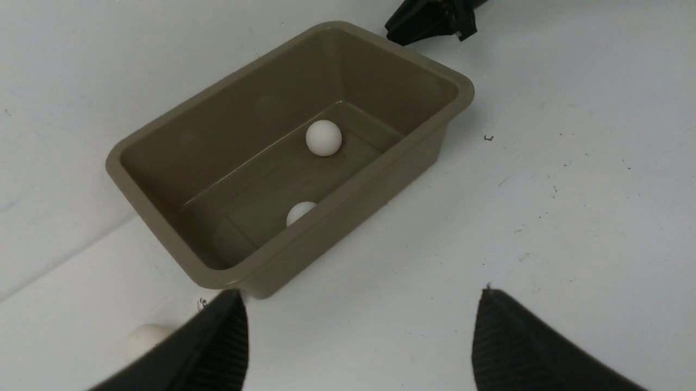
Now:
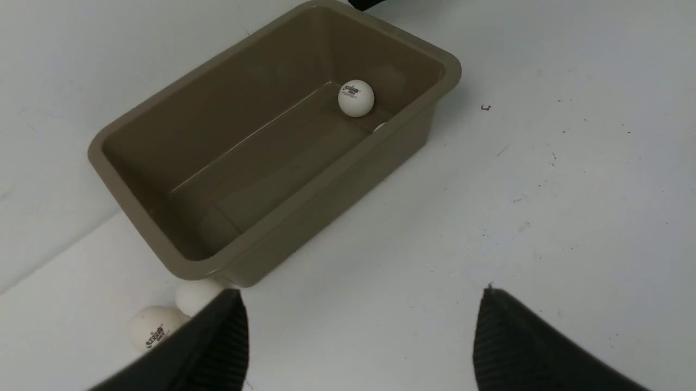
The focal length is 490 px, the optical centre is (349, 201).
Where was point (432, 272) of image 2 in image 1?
[433, 297]
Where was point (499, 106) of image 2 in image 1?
[503, 136]
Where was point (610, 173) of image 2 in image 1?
[609, 208]
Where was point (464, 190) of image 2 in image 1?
[467, 217]
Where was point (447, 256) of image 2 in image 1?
[449, 281]
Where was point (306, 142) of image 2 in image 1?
[315, 162]
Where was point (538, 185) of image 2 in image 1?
[539, 216]
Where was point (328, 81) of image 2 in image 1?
[339, 100]
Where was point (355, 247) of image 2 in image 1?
[359, 268]
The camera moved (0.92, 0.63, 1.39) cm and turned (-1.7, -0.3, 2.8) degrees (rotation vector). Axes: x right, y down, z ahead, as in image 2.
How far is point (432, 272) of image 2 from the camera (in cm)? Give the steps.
Same point in image 1: (433, 297)
Lens distortion: small
Corrected for the turn = (433, 297) rotated by (1.7, 0.3, -2.8) degrees = (439, 278)
Parallax in x = 439 - 432 = 7 px, too small to triangulate
Depth ≈ 42.7 cm
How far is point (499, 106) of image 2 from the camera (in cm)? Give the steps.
Same point in image 1: (503, 136)
Lens distortion: small
Corrected for the turn = (503, 136) rotated by (1.7, 0.3, -2.8) degrees = (503, 113)
Parallax in y = 113 - 106 = 7 px, too small to triangulate
Depth ≈ 55.7 cm
